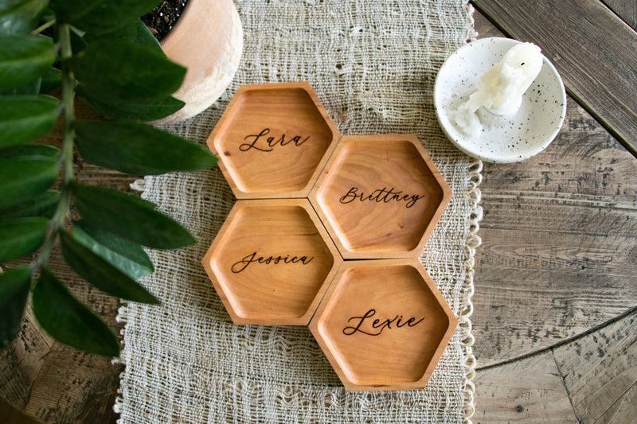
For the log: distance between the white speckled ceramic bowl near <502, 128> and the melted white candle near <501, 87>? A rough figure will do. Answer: 4 cm.
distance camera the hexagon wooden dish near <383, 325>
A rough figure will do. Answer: 49 cm.
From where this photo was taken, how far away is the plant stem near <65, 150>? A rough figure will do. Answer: 33 cm.
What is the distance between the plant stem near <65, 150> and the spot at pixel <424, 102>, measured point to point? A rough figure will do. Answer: 30 cm.
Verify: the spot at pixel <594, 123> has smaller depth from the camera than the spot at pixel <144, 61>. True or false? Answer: False.
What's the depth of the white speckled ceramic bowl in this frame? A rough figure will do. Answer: 50 cm.
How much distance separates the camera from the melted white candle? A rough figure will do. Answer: 48 cm.
